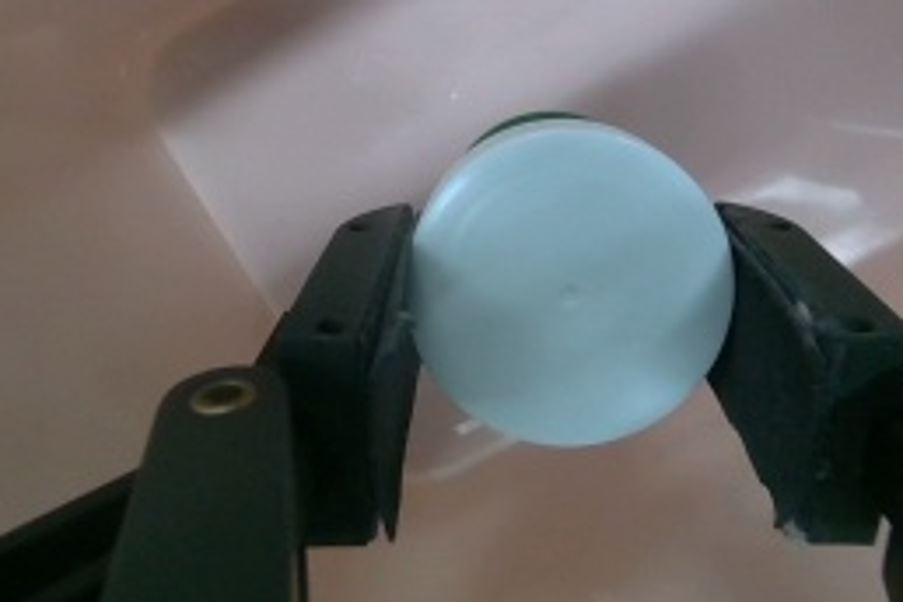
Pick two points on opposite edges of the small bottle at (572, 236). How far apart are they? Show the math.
Actual span ≈ 4.1 cm
Edges: (572, 117), (572, 446)
Span in pixels = 446 − 117 = 329 px
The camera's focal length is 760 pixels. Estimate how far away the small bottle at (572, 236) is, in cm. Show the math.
Distance from the camera = focal length × actual span / span in pixels = 760 × 4.1 / 329 = 9.5 cm
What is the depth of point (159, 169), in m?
0.191
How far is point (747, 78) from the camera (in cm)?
20.6
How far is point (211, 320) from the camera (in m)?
0.182
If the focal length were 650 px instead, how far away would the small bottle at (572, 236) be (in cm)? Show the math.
Distance from the camera = focal length × actual span / span in pixels = 650 × 4.1 / 329 = 8.1 cm
